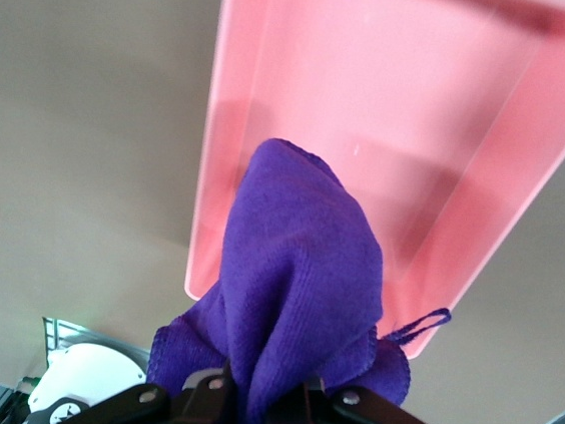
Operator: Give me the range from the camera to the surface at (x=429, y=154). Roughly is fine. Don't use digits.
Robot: thirty-seven centimetres
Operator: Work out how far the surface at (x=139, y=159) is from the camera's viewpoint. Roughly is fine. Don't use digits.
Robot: forty-two centimetres
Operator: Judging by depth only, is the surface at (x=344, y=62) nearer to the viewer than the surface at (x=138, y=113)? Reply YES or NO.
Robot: YES
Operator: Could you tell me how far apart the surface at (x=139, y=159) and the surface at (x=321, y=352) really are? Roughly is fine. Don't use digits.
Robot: thirty-seven centimetres
